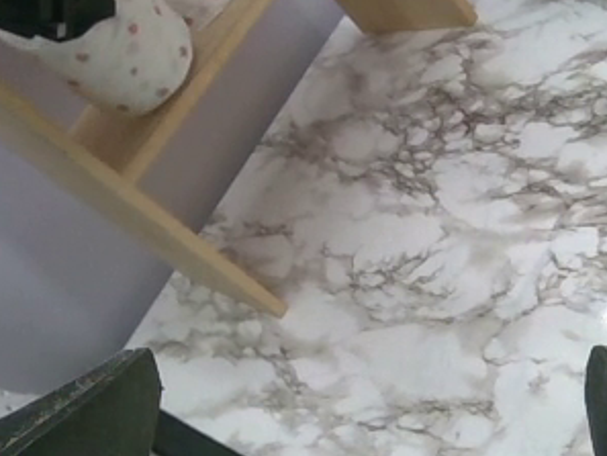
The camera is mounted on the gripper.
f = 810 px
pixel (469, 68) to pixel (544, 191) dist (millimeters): 230
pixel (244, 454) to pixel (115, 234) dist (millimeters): 381
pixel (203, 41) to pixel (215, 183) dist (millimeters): 321
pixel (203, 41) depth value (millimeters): 752
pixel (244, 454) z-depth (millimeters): 719
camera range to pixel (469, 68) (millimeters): 841
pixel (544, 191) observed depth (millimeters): 658
